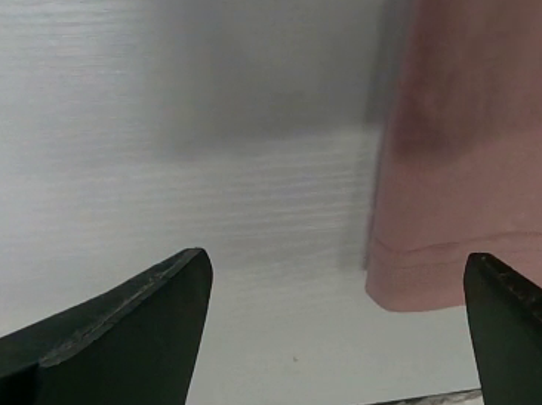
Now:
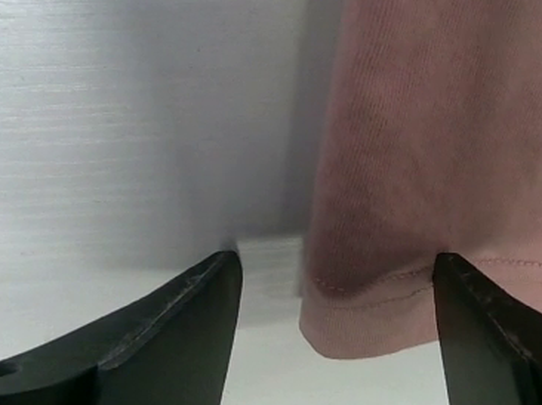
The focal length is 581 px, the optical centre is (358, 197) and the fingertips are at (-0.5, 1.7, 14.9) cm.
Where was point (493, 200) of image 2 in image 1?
[509, 183]
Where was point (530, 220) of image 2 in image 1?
[538, 200]
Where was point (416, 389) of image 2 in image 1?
[454, 355]
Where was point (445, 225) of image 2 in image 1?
[474, 205]
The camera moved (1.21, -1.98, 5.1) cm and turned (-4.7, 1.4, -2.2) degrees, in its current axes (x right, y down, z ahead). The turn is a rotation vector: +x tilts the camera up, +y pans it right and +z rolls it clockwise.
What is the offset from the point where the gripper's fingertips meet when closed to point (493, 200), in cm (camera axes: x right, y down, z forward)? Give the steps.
Same point in image 1: (509, 183)
Lens distortion: small
Corrected for the turn = (509, 183) rotated by (4.7, -1.4, 2.2) degrees = (496, 141)
Shift in y = 141 - 200 = -59 px
Pixels from centre = 141 - 197 = -56 px
Depth = (focal length * move down - pixels from centre * move ahead) / shift = (581 * (-1.98) - (-56) * 5.1) / (-59) = (-1150.38 - (-285.6)) / (-59) = -864.78 / (-59) = 14.7 cm
Right of the camera = (x - centre x) * depth / focal length = (493 - 358) * 14.7 / 581 = 3.4 cm
Down from the camera = (y - centre y) * depth / focal length = (200 - 197) * 14.7 / 581 = 0.1 cm
From the fingertips = (right, down, depth) - fingertips = (3.4, 0.1, 14.7) - (-0.5, 1.7, 14.9) = (3.9, -1.6, -0.2) cm
Would the fingertips close on that exact spot? maybe
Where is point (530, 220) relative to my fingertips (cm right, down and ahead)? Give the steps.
Same point in image 1: (538, 200)
Lens distortion: small
Corrected for the turn = (538, 200) rotated by (4.7, -1.4, 2.2) degrees = (524, 159)
Shift in y = 159 - 220 = -61 px
Pixels from centre = 159 - 197 = -38 px
Depth = (focal length * move down - pixels from centre * move ahead) / shift = (581 * (-1.98) - (-38) * 5.1) / (-61) = (-1150.38 - (-193.8)) / (-61) = -956.58 / (-61) = 15.7 cm
Right of the camera = (x - centre x) * depth / focal length = (530 - 358) * 15.7 / 581 = 4.6 cm
Down from the camera = (y - centre y) * depth / focal length = (220 - 197) * 15.7 / 581 = 0.6 cm
From the fingertips = (right, down, depth) - fingertips = (4.6, 0.6, 15.7) - (-0.5, 1.7, 14.9) = (5.1, -1.1, 0.8) cm
Would the fingertips close on that exact spot? no
